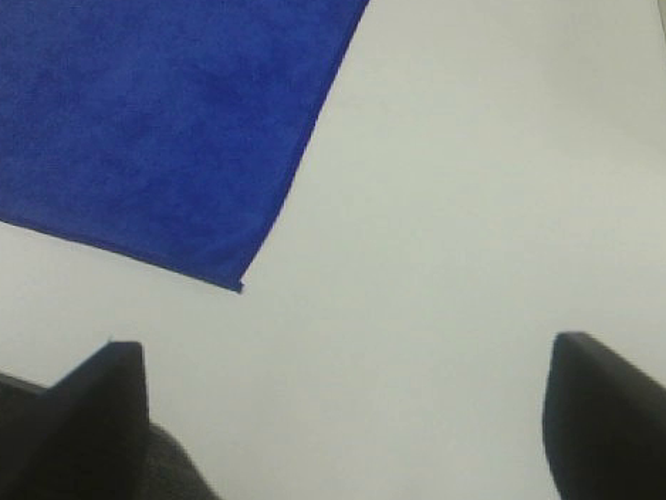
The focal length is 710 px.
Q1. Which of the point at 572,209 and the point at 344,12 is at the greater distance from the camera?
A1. The point at 344,12

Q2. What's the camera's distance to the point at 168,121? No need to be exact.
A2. 17 inches

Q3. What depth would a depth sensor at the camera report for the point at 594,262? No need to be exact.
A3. 15 inches

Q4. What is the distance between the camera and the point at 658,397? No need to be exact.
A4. 4 inches

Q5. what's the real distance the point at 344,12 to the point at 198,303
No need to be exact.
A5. 9 inches

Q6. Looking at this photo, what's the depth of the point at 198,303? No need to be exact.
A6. 14 inches

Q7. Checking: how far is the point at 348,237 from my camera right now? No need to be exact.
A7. 15 inches

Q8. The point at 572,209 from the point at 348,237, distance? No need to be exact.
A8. 5 inches

